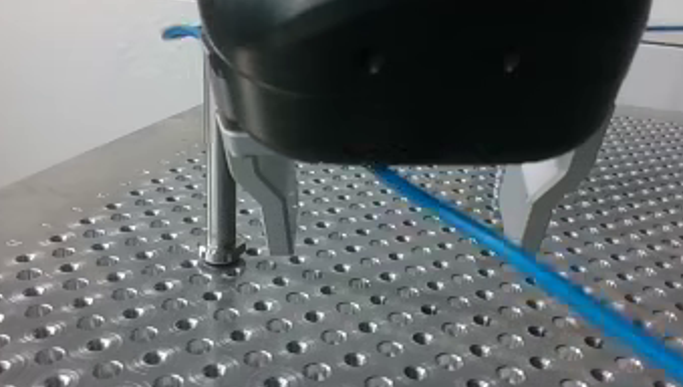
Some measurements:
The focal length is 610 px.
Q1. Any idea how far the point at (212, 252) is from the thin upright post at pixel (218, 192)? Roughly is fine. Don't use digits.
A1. Twenty-six millimetres.

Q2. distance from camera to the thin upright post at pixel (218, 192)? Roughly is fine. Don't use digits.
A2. Two hundred forty-four millimetres.

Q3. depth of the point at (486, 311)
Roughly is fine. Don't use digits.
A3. Two hundred thirty-three millimetres.

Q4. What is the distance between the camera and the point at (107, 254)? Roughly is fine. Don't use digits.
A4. Two hundred fifty-five millimetres.

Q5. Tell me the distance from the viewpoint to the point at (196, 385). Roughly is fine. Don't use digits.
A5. One hundred eighty-three millimetres.

